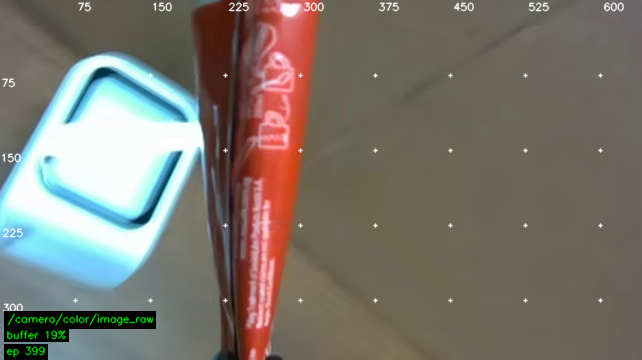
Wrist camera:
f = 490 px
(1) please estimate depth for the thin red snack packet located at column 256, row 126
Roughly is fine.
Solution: 8 cm
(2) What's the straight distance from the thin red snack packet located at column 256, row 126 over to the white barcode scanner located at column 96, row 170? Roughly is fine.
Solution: 23 cm
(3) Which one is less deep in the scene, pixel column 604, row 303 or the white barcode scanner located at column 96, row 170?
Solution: the white barcode scanner located at column 96, row 170
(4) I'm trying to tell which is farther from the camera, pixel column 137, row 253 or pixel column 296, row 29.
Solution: pixel column 137, row 253
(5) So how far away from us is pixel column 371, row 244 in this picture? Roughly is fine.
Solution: 42 cm
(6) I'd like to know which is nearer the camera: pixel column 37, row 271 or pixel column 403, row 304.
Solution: pixel column 37, row 271
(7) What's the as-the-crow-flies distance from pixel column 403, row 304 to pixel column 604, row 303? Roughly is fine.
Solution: 16 cm
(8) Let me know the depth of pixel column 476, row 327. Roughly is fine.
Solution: 45 cm
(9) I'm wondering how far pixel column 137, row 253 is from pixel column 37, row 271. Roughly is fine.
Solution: 7 cm
